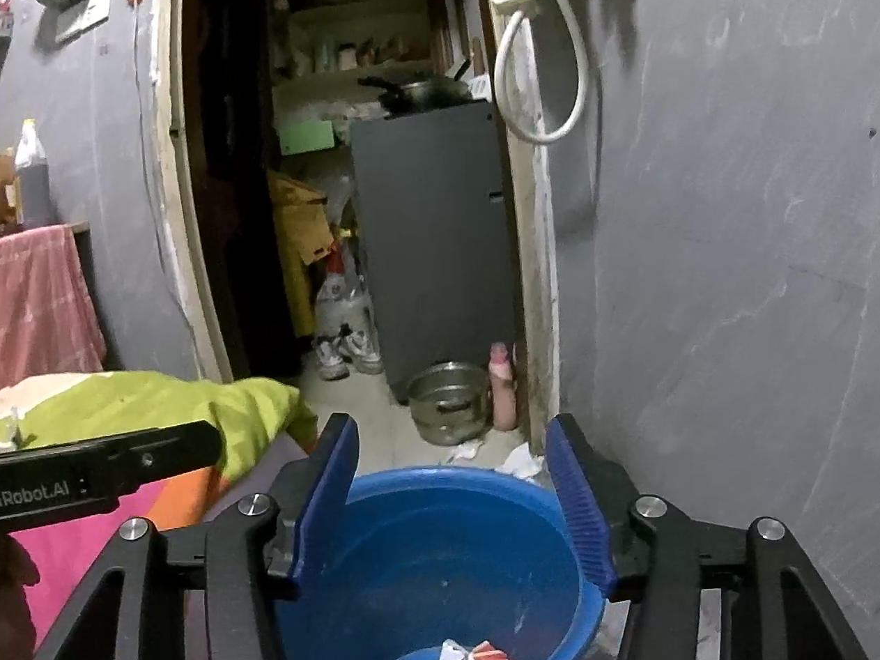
Check which of the steel pot at <448, 395> and the hose at <575, 33> is farther from the camera.
(A) the steel pot (B) the hose
Answer: (A) the steel pot
how wide the steel pot at <448, 395> is?
(A) 21.4 cm (B) 37.5 cm
Answer: (A) 21.4 cm
Of the pink bottle at <502, 376> and the blue bin at <467, 555>, which sits deeper in the scene?
(A) the blue bin (B) the pink bottle
Answer: (B) the pink bottle
Report the point-to-point distance between the pink bottle at <502, 376> and the steel pot at <448, 395>.
(A) 37.0 cm (B) 23.9 cm (C) 10.0 cm (D) 15.4 cm
Answer: (D) 15.4 cm
distance from the blue bin at <467, 555> to the hose at <575, 33>?
(A) 77.5 cm (B) 114.4 cm
Answer: (A) 77.5 cm
